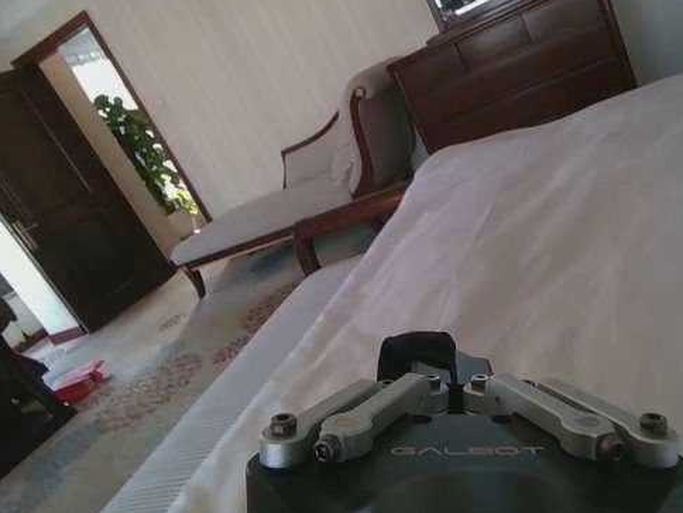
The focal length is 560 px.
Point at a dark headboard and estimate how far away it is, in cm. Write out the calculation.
Location: (538, 60)
Opposite edges: (410, 108), (616, 24)
Apparent span = √((616 - 410)² + (108 - 24)²) = 222 px
Real span ≈ 111.5 cm
Distance from the camera = focal length · real span / apparent span = 560 · 111.5 / 222 = 281.3 cm
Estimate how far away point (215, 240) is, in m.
3.581
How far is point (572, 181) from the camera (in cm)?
91.7
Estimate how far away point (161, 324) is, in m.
3.635
